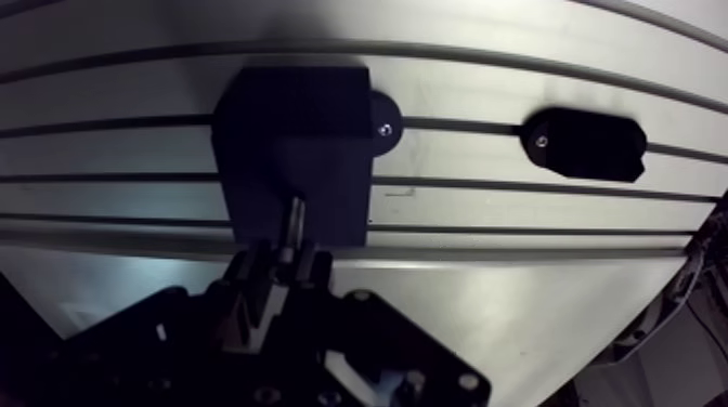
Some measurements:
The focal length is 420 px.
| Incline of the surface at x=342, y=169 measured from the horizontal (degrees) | 2° |
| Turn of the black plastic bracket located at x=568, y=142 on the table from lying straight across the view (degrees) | 10° |
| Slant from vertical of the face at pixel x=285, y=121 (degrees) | 1° |
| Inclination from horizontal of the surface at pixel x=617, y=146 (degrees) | 70° |
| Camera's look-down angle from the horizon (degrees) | 45° |
